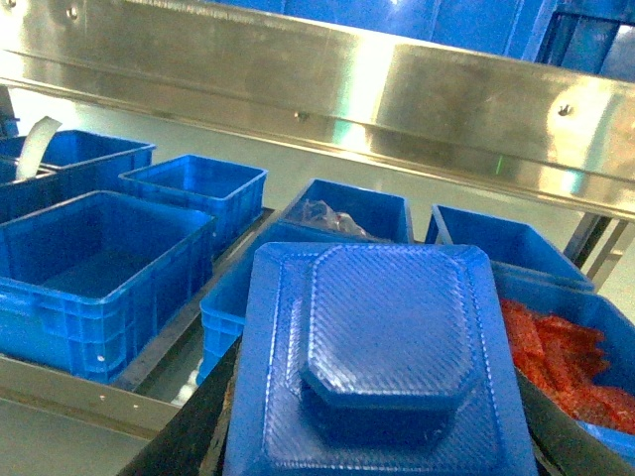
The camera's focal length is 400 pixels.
**Let me check the distance from the spot at <299, 369> to the spot at <598, 365>.
a: 98.0 centimeters
b: 170.0 centimeters**
a

**For this image, determine the depth of the spot at <473, 86>.
a: 16.8 centimeters
b: 57.4 centimeters
c: 31.0 centimeters
d: 106.0 centimeters**
c

**Which one is closer up, the spot at <110, 336> or the spot at <598, 365>?
a: the spot at <598, 365>
b: the spot at <110, 336>**
b

**In terms of depth, which comes first from the camera: the spot at <538, 74> or the spot at <340, 250>?
a: the spot at <538, 74>
b: the spot at <340, 250>**
b

